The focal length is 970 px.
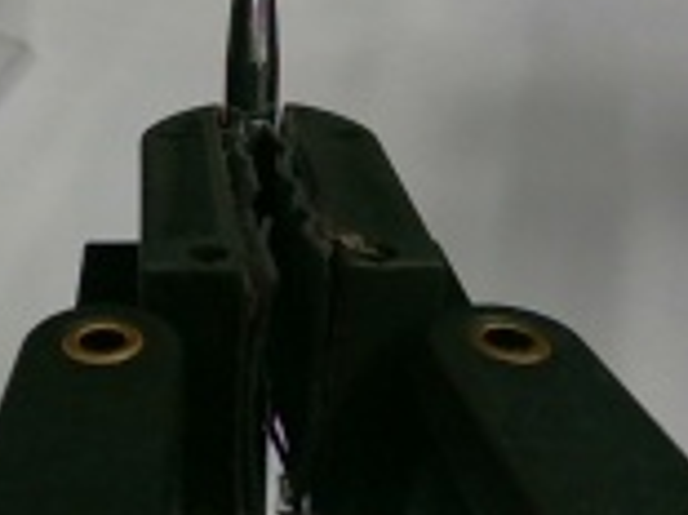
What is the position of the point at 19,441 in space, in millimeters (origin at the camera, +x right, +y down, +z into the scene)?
(-20, 12, 59)

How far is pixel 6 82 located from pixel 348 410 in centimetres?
32.0

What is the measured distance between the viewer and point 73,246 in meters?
0.312

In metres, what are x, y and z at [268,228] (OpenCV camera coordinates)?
(-0.007, -0.003, 0.091)

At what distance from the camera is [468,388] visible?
0.232ft

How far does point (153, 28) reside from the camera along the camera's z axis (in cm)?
40.3

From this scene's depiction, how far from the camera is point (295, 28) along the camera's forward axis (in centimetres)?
42.0

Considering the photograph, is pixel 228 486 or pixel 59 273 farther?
pixel 59 273

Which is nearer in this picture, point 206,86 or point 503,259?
point 503,259

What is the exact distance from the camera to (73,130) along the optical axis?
0.350m

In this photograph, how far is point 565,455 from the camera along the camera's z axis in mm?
65

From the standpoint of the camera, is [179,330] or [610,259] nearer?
[179,330]

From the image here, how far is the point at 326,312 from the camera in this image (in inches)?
3.12

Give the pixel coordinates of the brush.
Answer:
[259,6]

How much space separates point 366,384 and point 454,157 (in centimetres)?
30.4

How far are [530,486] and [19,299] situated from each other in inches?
10.15

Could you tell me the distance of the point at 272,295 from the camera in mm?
88

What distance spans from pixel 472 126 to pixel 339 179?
1.022 feet
